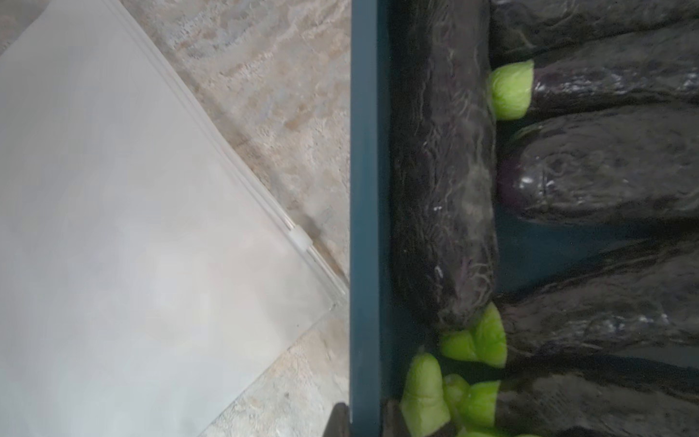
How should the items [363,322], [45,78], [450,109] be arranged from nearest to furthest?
[363,322]
[450,109]
[45,78]

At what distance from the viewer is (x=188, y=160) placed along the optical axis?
0.193 metres

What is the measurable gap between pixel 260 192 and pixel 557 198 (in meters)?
0.141

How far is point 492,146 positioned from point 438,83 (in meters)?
0.025

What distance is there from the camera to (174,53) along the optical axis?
21.0 centimetres

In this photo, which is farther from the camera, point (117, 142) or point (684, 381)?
point (117, 142)

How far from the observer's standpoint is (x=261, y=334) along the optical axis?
0.555ft

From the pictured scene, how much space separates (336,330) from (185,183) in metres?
0.116

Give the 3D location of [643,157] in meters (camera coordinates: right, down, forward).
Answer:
(0.093, -0.018, 0.099)

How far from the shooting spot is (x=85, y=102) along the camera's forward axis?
214 millimetres

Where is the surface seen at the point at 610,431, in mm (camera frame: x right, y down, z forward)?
(81, 61, 95)

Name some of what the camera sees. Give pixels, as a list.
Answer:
- bin [365, 123]

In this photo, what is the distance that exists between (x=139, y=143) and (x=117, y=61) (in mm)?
58

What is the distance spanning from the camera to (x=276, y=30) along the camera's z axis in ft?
0.660

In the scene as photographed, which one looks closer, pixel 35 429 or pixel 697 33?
pixel 697 33

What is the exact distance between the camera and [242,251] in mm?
178

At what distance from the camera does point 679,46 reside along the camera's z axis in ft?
0.340

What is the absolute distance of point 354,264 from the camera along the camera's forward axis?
0.084 meters
